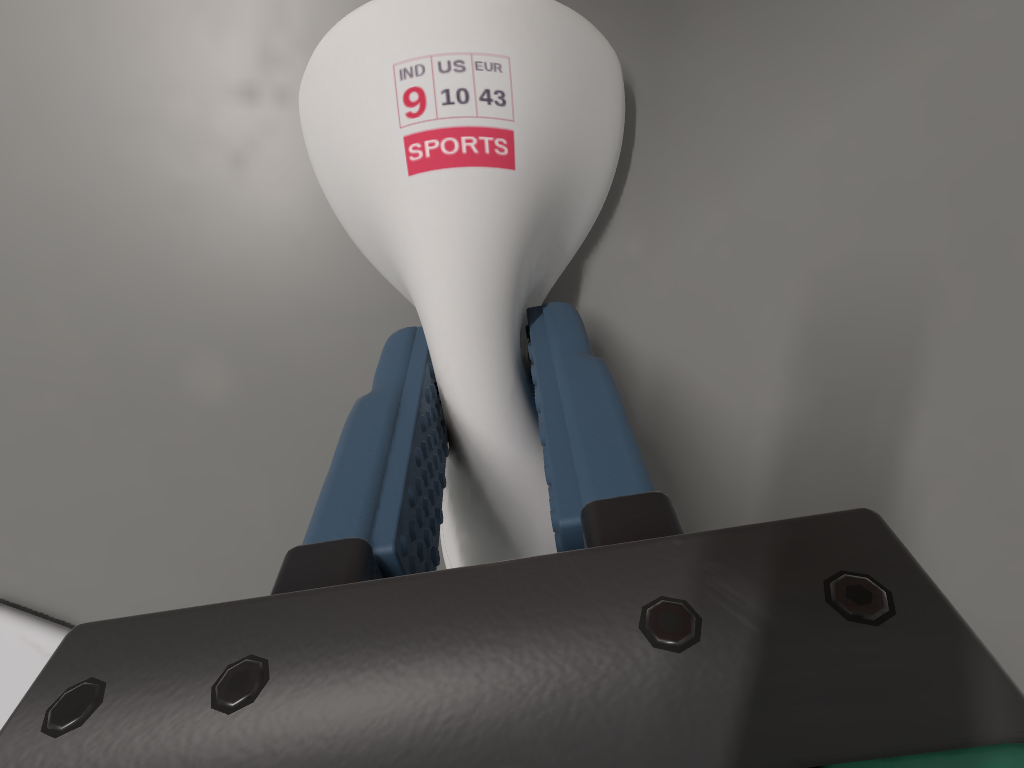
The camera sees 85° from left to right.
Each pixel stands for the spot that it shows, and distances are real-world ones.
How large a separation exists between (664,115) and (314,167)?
0.074m

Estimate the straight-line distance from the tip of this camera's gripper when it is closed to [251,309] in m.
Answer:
0.056

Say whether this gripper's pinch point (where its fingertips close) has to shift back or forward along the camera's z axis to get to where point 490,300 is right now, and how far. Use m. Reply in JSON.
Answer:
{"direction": "back", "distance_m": 0.025}

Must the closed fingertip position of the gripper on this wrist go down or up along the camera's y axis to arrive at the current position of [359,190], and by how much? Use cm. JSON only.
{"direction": "up", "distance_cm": 2.8}

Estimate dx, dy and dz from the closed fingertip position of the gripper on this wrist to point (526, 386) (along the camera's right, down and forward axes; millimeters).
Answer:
(8, 8, -15)

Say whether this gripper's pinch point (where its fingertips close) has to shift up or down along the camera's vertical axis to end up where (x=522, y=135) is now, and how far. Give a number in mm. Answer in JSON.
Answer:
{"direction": "up", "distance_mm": 35}

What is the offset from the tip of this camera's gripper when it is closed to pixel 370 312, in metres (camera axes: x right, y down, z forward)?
(-0.027, -0.009, 0.008)

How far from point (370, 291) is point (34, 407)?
0.088 meters

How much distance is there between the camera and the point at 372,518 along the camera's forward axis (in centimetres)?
7.0

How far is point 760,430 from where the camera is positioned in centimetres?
13.2

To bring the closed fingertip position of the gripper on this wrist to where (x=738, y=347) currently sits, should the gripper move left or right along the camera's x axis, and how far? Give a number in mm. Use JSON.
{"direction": "right", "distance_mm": 57}

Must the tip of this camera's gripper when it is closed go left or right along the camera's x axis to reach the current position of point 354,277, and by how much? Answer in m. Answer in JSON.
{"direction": "left", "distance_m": 0.030}

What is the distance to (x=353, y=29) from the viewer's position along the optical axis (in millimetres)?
95

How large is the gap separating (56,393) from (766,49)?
178 millimetres

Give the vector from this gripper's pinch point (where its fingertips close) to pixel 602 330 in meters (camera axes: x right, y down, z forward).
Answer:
(0.026, -0.005, 0.007)

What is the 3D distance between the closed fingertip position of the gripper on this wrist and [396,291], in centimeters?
2.6

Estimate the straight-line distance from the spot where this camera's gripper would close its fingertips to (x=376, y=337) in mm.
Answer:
28

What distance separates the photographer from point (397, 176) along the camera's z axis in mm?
93

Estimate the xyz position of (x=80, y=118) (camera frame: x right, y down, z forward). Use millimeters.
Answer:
(-94, -58, 121)

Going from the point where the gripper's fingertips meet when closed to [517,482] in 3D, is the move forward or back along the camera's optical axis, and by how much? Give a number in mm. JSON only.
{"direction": "back", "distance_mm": 19}
